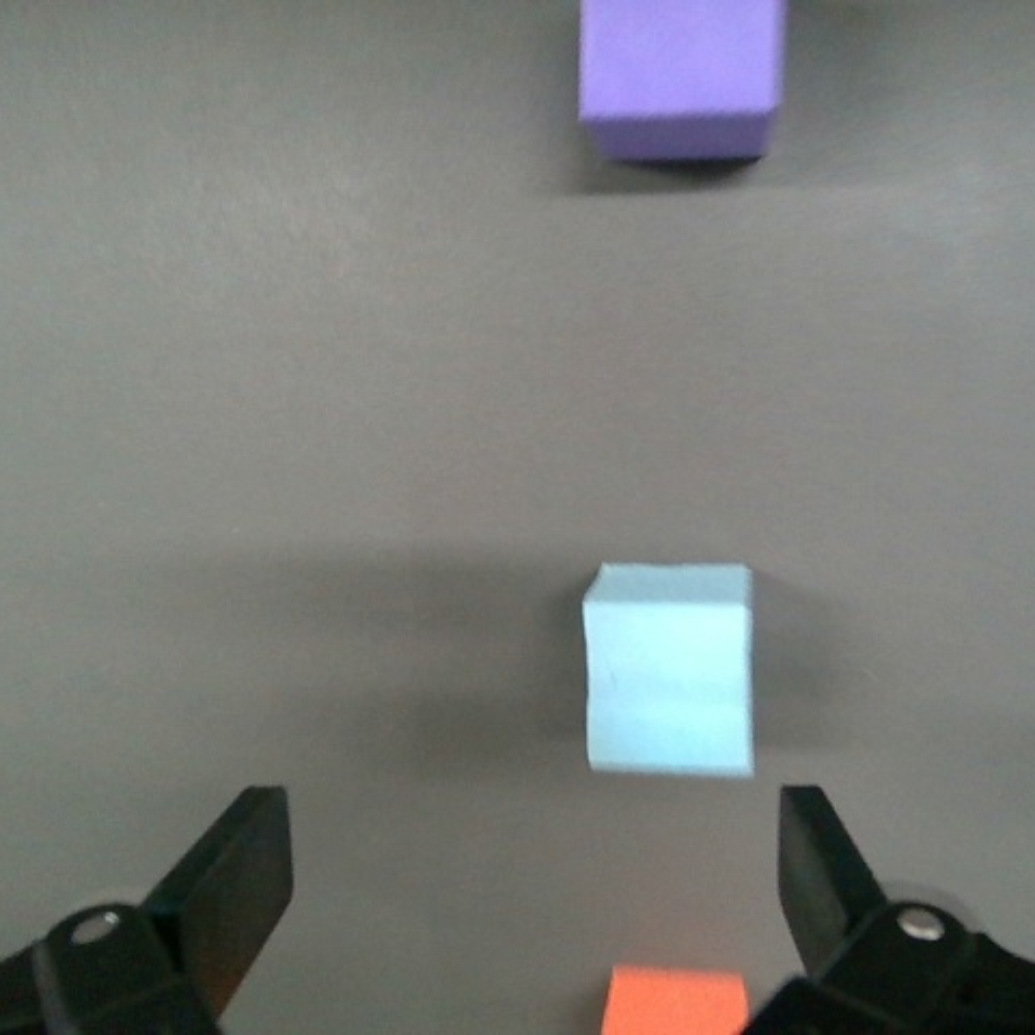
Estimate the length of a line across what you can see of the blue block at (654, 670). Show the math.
Real span ≈ 5.4 cm
Endpoints: (588, 671), (751, 669)
Span in pixels = √((751 − 588)² + (671 − 669)²) = 163 px
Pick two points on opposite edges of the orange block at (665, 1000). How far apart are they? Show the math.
Real span ≈ 6.3 cm
Endpoints: (606, 1000), (749, 1000)
Span in pixels = 749 − 606 = 143 px
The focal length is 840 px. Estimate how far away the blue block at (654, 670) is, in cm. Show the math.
Distance = focal length × real span / span in pixels = 840 × 5.4 / 163 = 27.8 cm
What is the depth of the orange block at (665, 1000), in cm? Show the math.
Distance = focal length × real span / span in pixels = 840 × 6.3 / 143 = 37.0 cm
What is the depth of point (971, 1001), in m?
0.096
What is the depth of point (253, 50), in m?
0.338
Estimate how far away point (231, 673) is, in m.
0.392
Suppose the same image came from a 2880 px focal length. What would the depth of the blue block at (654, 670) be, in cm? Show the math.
Distance = focal length × real span / span in pixels = 2880 × 5.4 / 163 = 95.4 cm
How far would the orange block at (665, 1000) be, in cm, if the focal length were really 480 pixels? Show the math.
Distance = focal length × real span / span in pixels = 480 × 6.3 / 143 = 21.1 cm
